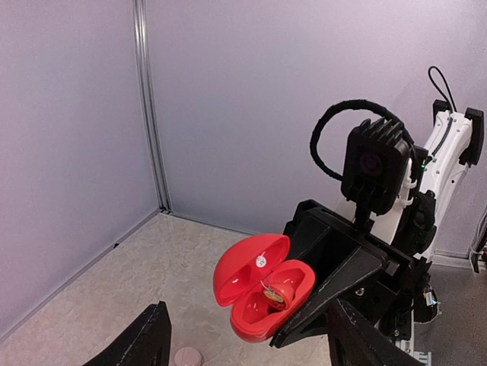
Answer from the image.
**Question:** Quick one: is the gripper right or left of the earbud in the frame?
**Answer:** Left.

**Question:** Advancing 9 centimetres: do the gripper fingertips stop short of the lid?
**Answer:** No.

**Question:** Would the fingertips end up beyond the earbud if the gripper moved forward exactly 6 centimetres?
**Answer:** Yes.

